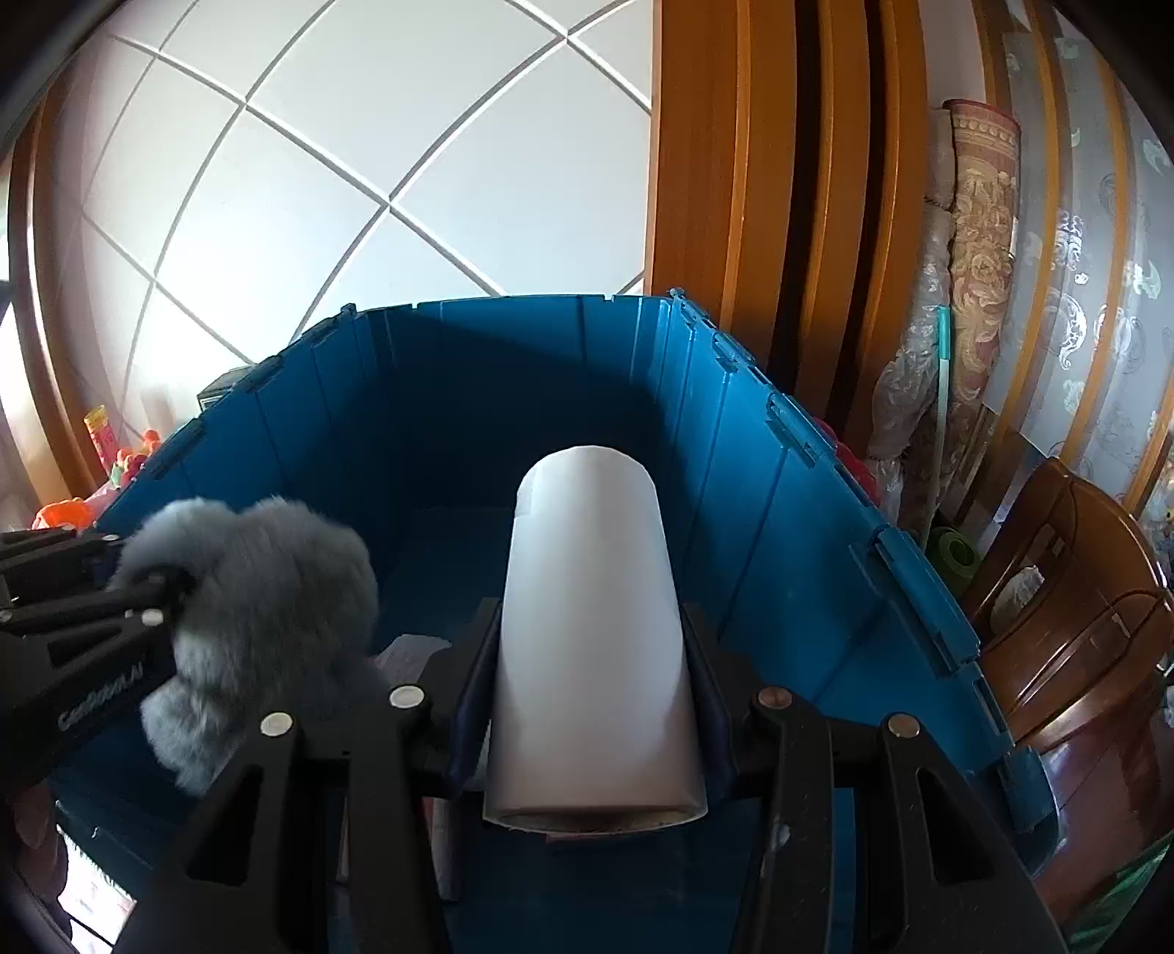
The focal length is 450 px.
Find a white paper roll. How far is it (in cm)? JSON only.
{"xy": [593, 740], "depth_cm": 7.2}
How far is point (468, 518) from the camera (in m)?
0.607
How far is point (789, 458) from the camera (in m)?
0.212
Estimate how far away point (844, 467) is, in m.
0.176
